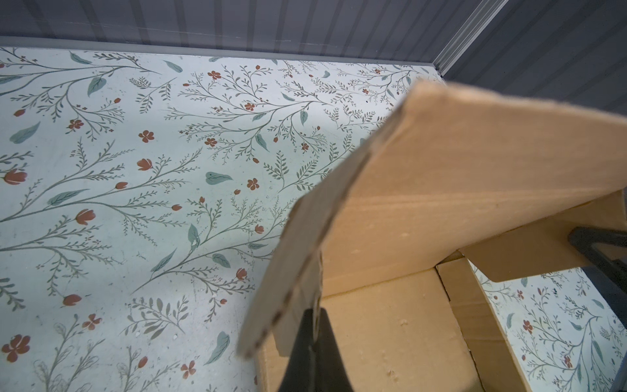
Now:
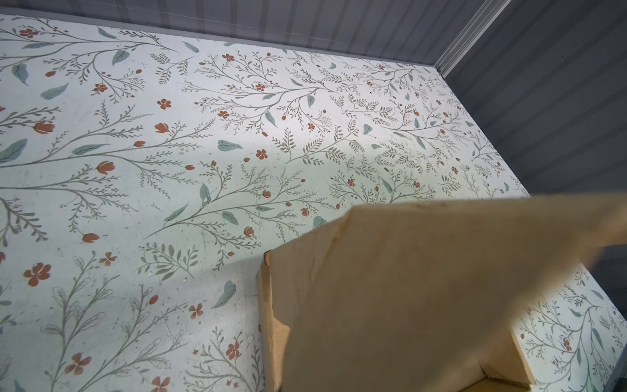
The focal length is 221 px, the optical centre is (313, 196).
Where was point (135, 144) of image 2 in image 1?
[117, 186]
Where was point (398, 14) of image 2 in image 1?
[395, 14]
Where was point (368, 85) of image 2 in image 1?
[364, 93]
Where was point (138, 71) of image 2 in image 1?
[117, 100]
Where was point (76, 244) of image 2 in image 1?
[56, 308]
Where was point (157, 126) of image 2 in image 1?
[139, 163]
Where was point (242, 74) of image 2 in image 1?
[229, 94]
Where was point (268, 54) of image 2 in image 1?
[258, 67]
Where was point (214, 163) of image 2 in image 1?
[202, 199]
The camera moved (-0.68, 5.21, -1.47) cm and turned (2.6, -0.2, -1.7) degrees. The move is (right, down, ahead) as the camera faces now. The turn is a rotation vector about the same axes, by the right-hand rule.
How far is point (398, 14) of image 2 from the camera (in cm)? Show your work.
Match in image 1: (395, 14)
Lens distortion: small, but non-square pixels can throw off triangulation
Depth ≈ 52.7 cm
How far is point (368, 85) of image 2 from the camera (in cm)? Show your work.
Match in image 1: (364, 93)
Lens distortion: small, but non-square pixels can throw off triangulation
Depth ≈ 49.5 cm
